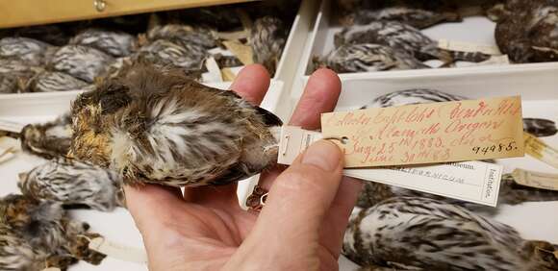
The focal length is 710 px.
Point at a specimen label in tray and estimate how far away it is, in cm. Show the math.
Position in the image: (429, 133)
Edge pixels: (323, 136), (521, 127)
Apparent size = √((521 - 323)² + (136 - 127)²) = 198 px
Actual size ≈ 7.9 cm
Depth = focal length × actual size / apparent size = 710 × 7.9 / 198 = 28.3 cm
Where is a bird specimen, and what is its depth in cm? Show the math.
Position in the image: (172, 131)
Edge pixels: (72, 117), (276, 144)
Apparent size = √((276 - 72)² + (144 - 117)²) = 206 px
Actual size ≈ 8.4 cm
Depth = focal length × actual size / apparent size = 710 × 8.4 / 206 = 29.0 cm
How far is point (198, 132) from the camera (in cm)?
28.2
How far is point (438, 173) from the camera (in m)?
0.28
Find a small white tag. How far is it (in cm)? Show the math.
Position in the image: (412, 176)
Edge pixels: (279, 145), (498, 189)
Apparent size = √((498 - 279)² + (189 - 145)²) = 223 px
Actual size ≈ 8.9 cm
Depth = focal length × actual size / apparent size = 710 × 8.9 / 223 = 28.3 cm
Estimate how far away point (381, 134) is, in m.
0.29
